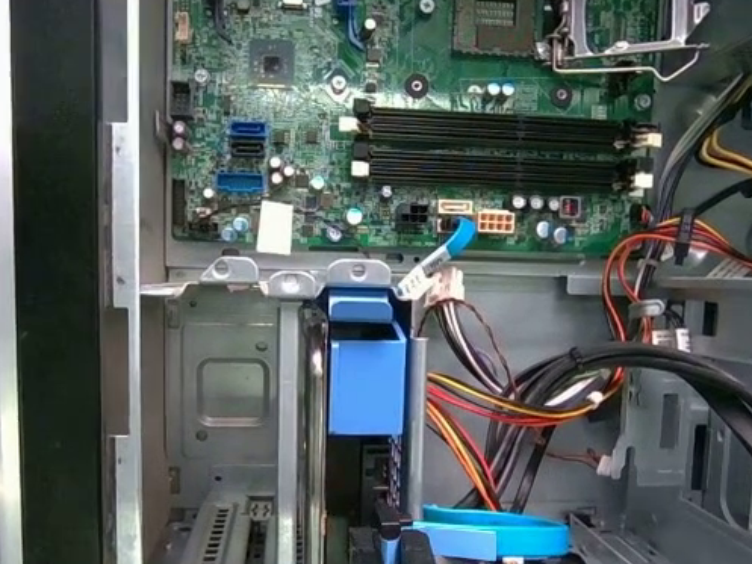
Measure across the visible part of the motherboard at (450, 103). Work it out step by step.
True size ≈ 24.4 cm
Edges: (170, 98), (651, 107)
Size in the image = sqrt((651 - 170)^2 + (107 - 98)^2) = 481 px
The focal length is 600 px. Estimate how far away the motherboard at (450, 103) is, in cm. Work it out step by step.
Depth = focal length * true size / size in the image = 600 * 24.4 / 481 = 30.4 cm
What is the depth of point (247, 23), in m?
0.290
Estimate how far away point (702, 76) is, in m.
0.309
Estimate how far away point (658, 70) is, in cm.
29.8
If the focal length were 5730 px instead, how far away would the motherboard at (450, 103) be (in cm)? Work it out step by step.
Depth = focal length * true size / size in the image = 5730 * 24.4 / 481 = 290.7 cm
